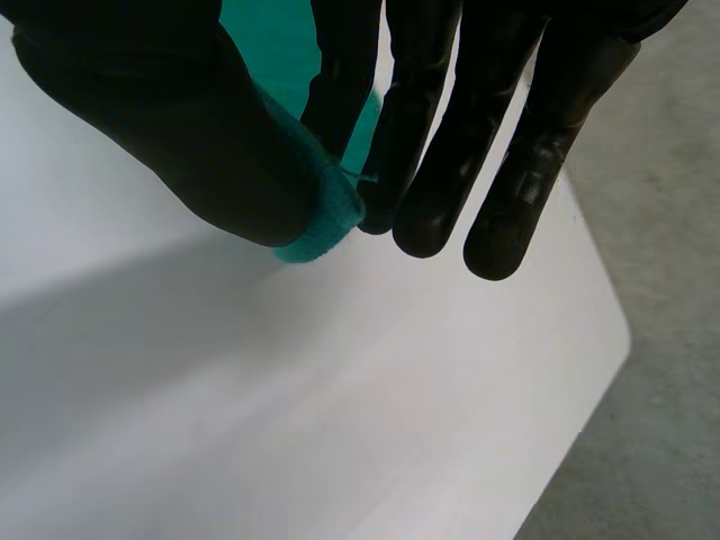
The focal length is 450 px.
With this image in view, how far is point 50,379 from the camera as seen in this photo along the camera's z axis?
22.8 cm

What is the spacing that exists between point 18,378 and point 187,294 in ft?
0.316

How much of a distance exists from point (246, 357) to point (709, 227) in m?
0.636

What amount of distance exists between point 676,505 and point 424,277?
2.316 feet

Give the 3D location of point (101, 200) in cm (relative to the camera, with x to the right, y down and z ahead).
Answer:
(-15.3, -3.9, 26.5)

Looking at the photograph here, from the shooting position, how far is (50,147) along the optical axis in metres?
0.254

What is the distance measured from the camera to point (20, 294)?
22.9cm

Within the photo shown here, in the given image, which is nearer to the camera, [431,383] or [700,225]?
[431,383]

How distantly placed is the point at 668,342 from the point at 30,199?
2.643ft

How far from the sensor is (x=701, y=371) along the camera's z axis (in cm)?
65.7

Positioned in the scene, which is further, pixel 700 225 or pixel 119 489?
pixel 700 225

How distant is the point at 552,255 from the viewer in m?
0.604

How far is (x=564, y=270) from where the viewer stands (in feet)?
2.018

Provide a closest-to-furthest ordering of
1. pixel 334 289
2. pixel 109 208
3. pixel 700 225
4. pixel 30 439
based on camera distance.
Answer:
pixel 30 439
pixel 109 208
pixel 334 289
pixel 700 225

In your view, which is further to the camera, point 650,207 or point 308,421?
point 650,207

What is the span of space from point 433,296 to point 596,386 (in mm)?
332

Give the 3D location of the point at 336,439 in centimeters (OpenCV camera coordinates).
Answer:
(-1.4, 12.7, 32.4)

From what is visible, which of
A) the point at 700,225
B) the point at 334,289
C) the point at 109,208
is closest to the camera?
the point at 109,208

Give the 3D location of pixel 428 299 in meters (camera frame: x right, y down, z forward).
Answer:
(0.068, 0.032, 0.422)

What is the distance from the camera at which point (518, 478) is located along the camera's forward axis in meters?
0.447

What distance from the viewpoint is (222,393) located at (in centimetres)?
28.0

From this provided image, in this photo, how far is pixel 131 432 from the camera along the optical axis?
0.802ft

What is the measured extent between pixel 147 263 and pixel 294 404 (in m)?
0.135
